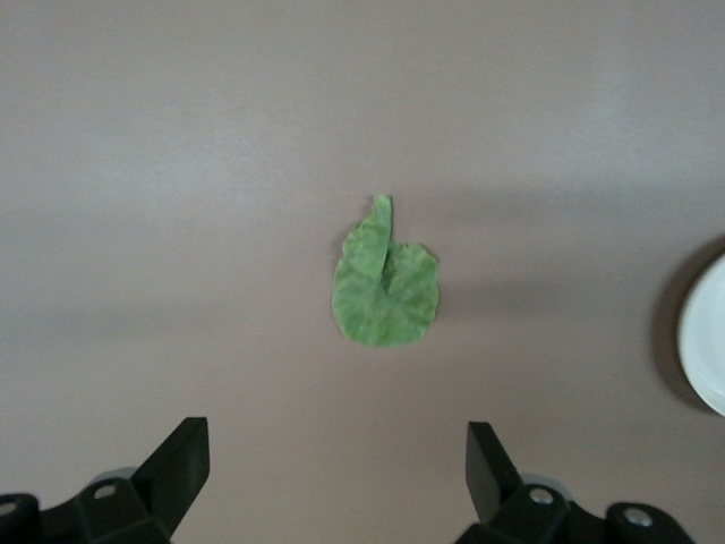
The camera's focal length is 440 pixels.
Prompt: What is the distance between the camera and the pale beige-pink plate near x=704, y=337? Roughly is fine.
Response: Close to 43 cm.

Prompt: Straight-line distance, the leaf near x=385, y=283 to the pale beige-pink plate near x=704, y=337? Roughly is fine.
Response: approx 32 cm

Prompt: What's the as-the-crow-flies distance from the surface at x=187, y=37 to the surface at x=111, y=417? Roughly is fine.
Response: Around 38 cm, point to point.

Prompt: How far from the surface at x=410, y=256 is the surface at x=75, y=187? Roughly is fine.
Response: Around 32 cm, point to point.

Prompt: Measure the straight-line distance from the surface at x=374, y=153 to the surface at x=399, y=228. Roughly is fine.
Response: Around 7 cm.

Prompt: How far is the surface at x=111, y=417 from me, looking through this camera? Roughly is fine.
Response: It's about 45 cm away.

